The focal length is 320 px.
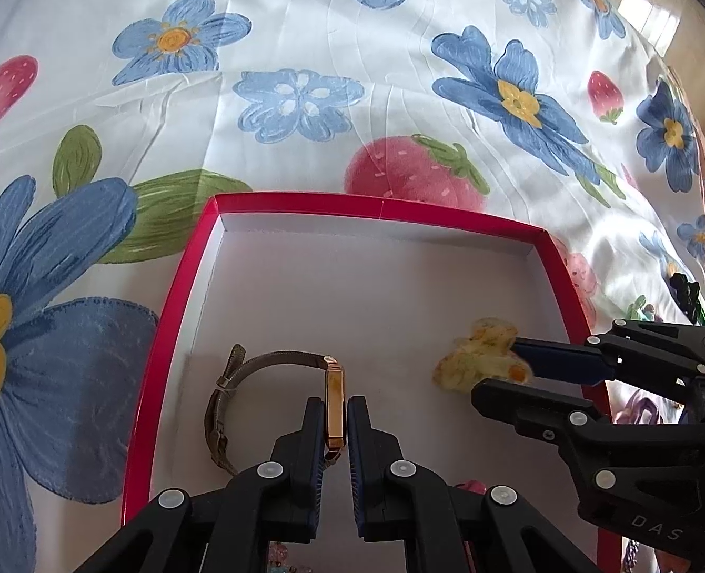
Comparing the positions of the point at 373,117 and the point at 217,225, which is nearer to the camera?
the point at 217,225

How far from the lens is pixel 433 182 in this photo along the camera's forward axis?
22.6 cm

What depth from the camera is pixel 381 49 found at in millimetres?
303

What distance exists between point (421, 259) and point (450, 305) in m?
0.033

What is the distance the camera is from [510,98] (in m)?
0.357

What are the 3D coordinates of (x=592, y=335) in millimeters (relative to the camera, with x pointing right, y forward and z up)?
(129, 137, -22)

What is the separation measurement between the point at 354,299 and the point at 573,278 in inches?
6.93

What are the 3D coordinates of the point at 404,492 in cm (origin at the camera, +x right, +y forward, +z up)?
(1.4, 6.8, -5.0)

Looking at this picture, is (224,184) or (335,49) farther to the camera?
(335,49)

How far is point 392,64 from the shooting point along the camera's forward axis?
0.305m

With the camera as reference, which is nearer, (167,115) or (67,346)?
(67,346)

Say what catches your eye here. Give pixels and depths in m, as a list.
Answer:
- red box (373, 207): 0.181 m
- watch (333, 406): 0.111 m

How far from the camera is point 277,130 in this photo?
0.236 metres

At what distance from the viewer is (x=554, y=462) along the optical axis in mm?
126

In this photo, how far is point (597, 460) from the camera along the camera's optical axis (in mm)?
72

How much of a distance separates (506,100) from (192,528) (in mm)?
505

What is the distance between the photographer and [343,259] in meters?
0.178

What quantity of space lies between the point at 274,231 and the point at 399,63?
11.02 inches
